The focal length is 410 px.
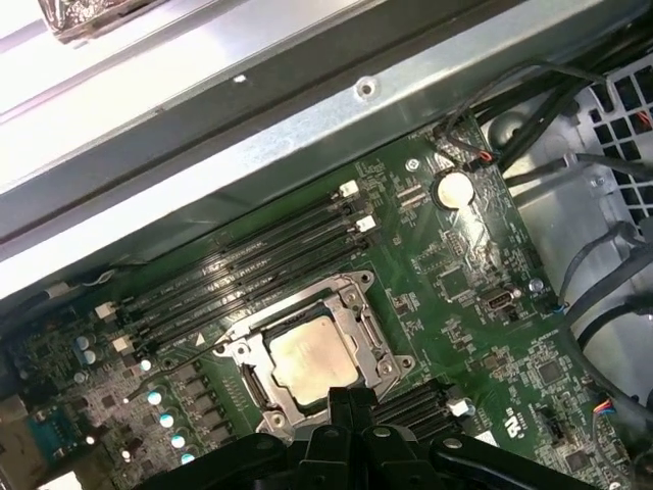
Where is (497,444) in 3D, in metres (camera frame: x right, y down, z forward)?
(0.106, 0.119, 0.245)

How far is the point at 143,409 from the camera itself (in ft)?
0.79

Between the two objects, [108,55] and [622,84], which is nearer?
[622,84]

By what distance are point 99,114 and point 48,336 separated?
0.461 feet

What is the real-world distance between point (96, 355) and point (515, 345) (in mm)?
250

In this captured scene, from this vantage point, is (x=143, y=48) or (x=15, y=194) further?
(x=143, y=48)

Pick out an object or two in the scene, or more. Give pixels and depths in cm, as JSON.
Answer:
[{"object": "cpu", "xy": [314, 357], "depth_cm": 23.2}]

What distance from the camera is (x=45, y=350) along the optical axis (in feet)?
0.78

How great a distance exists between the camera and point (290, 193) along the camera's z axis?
0.756 ft

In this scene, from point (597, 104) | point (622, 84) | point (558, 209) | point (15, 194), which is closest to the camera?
point (15, 194)

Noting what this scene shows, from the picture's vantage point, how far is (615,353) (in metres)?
0.26

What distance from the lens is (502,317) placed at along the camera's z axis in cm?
24.0

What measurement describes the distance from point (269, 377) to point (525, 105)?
0.740 feet

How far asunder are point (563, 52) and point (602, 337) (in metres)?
0.17

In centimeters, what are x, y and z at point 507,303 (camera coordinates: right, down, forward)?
(10.3, 3.0, 22.6)

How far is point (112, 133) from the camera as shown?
0.26 m

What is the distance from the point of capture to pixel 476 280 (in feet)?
0.78

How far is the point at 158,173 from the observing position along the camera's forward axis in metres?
0.08
